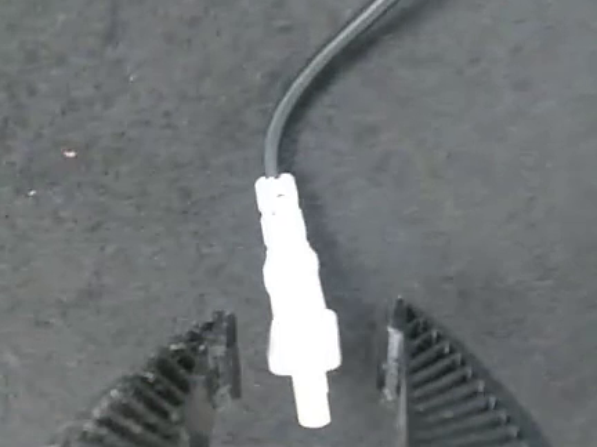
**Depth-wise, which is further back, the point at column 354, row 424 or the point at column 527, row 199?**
The point at column 354, row 424

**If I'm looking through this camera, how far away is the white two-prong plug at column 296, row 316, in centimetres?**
About 13 cm

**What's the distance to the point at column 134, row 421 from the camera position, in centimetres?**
About 10 cm

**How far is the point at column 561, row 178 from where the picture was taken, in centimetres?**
About 14 cm

